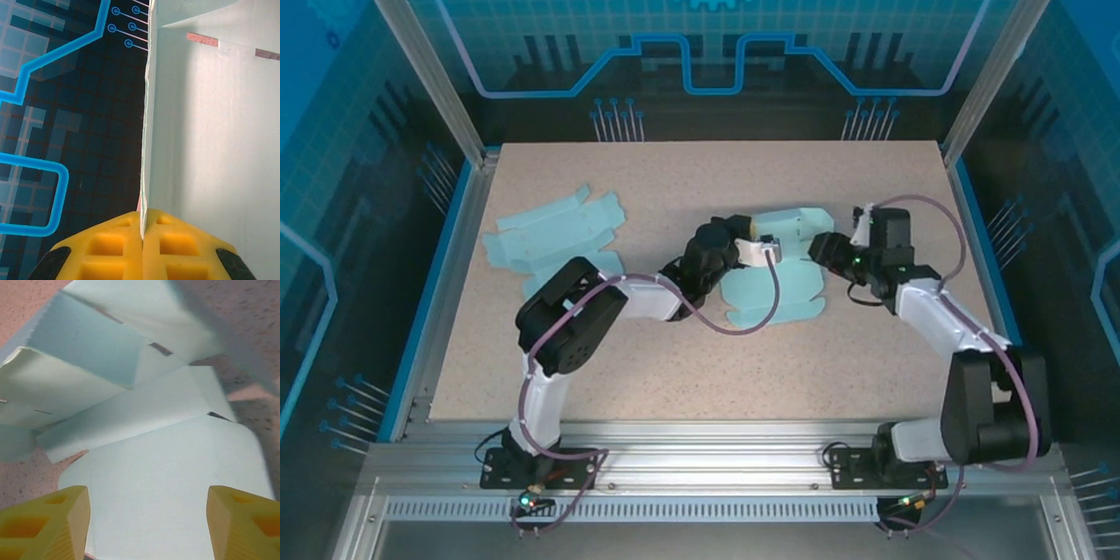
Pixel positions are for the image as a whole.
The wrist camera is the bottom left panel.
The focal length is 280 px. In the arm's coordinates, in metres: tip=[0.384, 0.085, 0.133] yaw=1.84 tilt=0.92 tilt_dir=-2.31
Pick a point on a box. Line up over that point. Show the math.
Box: pixel (157, 464)
Spot straight below the gripper: (250, 486)
Error right in the picture ~ -0.076 m
Error up in the picture ~ 0.018 m
Picture right, in the arm's axes = (cos(yaw), sin(yaw)) = (cos(1.84), sin(1.84)) = (-0.266, 0.964)
Picture up, in the arm's axes = (-sin(yaw), cos(yaw)) = (-0.964, -0.266)
Move = error right * picture right + error up * picture up = -0.076 * (-0.266, 0.964) + 0.018 * (-0.964, -0.266) = (0.003, -0.078) m
Goal = tip + move = (0.384, 0.085) + (0.003, -0.078) = (0.387, 0.007) m
Distance to move = sqrt(0.003**2 + (-0.078)**2) = 0.078 m
Lined up to begin with (within 0.02 m)? 0.078 >= 0.02, so no
